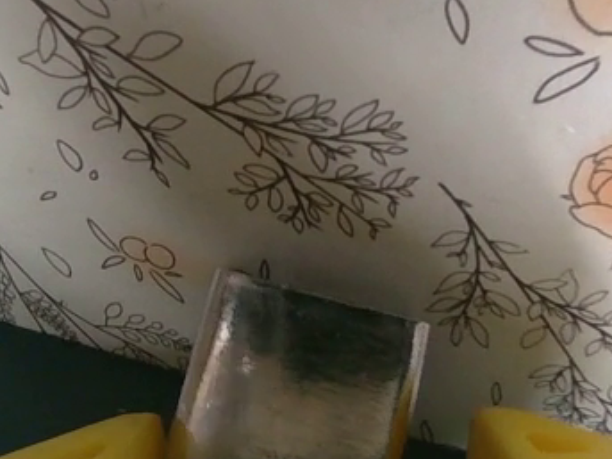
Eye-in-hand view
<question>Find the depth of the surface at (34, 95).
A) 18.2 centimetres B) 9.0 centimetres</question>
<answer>B</answer>
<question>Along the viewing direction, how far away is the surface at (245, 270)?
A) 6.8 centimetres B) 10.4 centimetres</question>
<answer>B</answer>
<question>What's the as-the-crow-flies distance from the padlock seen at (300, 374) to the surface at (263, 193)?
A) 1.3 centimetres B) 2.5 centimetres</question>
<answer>B</answer>
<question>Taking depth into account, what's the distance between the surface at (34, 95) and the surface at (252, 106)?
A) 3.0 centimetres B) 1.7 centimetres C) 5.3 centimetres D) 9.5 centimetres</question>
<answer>A</answer>
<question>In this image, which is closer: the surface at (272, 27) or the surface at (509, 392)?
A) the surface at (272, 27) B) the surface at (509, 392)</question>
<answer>A</answer>
